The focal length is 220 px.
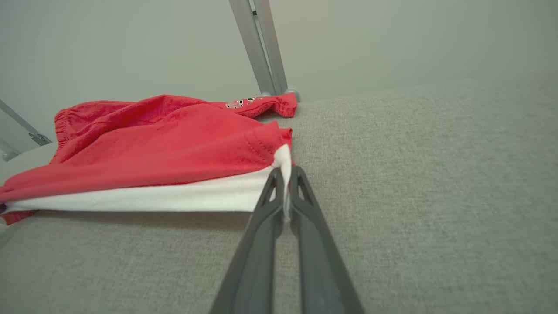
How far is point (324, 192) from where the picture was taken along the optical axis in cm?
15.5

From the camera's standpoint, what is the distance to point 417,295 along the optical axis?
10.2 cm

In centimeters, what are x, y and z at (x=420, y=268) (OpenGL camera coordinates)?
(7.2, -5.8, -10.9)

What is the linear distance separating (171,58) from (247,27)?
0.213 metres

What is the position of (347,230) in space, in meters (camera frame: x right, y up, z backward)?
(0.041, -0.046, -0.131)

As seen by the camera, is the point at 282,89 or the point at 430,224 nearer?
the point at 430,224

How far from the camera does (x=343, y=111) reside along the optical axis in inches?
8.98

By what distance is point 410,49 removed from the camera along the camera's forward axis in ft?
1.441

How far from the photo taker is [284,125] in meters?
0.229

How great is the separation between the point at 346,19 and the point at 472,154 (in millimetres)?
378

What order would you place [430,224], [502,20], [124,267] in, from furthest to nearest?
1. [502,20]
2. [124,267]
3. [430,224]

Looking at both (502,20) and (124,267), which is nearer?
(124,267)

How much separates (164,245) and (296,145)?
0.432 feet

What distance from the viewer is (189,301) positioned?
0.123 meters

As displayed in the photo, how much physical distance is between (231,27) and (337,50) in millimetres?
235

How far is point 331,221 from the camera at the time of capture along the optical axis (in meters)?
0.138

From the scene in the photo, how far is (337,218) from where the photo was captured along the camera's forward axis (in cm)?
13.8

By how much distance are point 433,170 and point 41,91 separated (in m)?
1.046

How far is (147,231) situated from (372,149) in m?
0.191

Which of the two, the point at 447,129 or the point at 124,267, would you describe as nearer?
the point at 124,267

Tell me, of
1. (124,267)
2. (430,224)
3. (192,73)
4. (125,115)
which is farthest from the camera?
(192,73)

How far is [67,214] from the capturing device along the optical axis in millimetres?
204

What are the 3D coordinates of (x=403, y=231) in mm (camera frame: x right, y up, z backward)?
(72, -44, -124)
